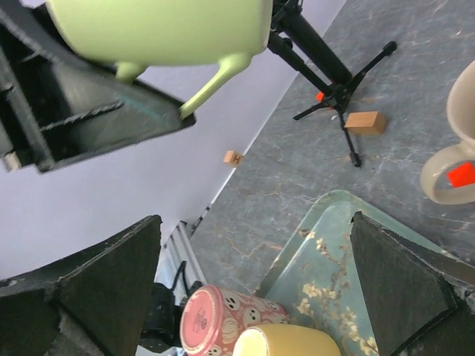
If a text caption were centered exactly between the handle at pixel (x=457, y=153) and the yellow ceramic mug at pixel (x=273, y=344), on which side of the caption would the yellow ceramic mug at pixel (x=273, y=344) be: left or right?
Left.

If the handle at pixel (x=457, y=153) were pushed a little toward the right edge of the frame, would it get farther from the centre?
Yes.

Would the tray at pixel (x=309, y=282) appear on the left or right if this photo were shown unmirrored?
Right.

